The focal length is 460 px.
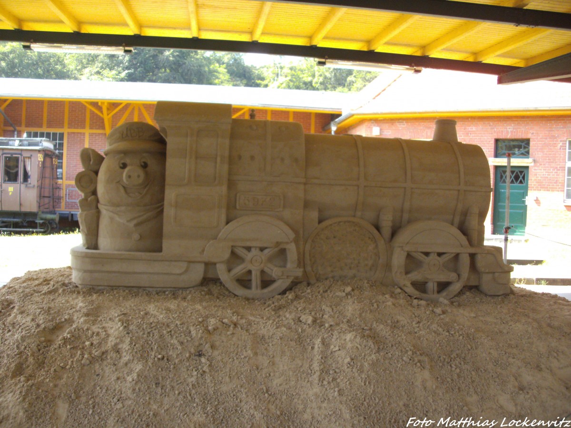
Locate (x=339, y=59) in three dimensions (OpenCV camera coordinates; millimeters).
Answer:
(691, -1966, 5848)

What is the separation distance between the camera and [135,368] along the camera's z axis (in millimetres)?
3363

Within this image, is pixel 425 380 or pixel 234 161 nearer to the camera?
pixel 425 380

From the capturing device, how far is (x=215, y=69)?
37750 millimetres

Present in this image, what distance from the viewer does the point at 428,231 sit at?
4.87m

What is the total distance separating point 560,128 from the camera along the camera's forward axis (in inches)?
504

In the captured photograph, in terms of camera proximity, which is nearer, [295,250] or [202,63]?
[295,250]

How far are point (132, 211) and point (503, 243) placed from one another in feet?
33.9

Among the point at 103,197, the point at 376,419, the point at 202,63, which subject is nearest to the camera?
the point at 376,419

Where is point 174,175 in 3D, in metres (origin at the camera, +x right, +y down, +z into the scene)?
(-1.10, -0.38, 4.55)

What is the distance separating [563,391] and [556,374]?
0.19 metres

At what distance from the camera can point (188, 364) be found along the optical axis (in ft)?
11.3

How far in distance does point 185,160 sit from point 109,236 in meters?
1.09

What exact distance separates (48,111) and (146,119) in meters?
3.70

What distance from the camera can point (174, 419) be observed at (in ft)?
10.1

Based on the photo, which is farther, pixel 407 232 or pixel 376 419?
pixel 407 232

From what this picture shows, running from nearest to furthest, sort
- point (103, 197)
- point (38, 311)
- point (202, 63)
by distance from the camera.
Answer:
1. point (38, 311)
2. point (103, 197)
3. point (202, 63)

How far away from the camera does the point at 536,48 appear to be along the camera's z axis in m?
5.62

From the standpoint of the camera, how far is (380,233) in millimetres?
4957

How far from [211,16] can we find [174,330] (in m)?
3.48

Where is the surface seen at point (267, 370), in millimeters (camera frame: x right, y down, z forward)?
(-135, 1189, 3494)

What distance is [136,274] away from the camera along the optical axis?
4.48 meters

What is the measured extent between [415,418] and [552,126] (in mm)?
12265
